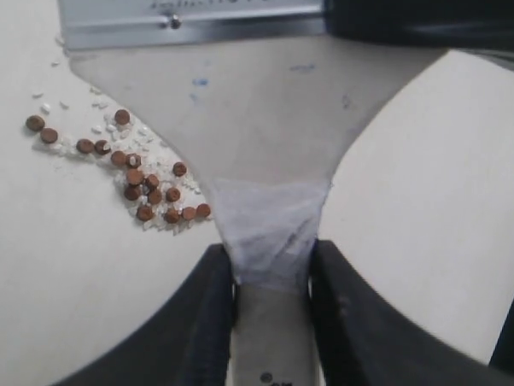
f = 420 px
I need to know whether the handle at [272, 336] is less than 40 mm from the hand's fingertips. yep
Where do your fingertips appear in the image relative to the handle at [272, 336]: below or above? above
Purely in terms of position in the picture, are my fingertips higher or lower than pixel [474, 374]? higher
